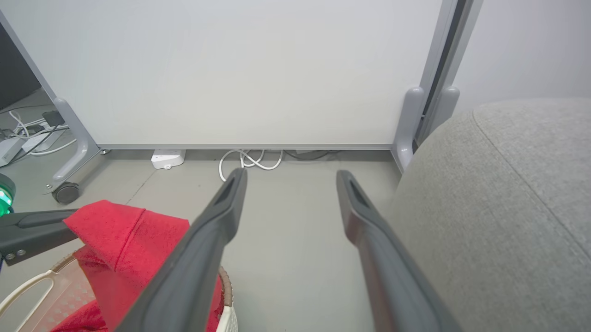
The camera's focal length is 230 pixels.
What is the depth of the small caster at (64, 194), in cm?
60.2
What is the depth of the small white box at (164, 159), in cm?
70.4
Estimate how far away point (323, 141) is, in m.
0.639
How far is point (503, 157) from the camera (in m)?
0.189
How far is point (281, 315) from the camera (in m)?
0.401
